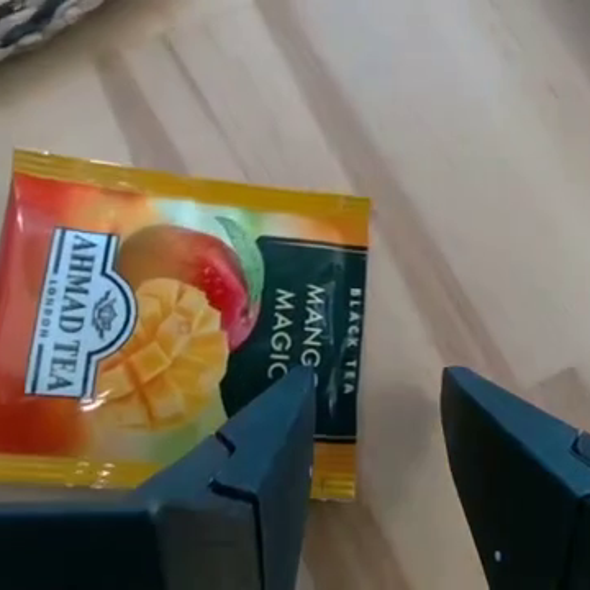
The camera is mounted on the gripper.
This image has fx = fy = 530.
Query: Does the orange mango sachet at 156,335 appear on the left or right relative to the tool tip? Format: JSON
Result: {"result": "left"}
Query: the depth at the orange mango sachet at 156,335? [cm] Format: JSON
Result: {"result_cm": 10.3}
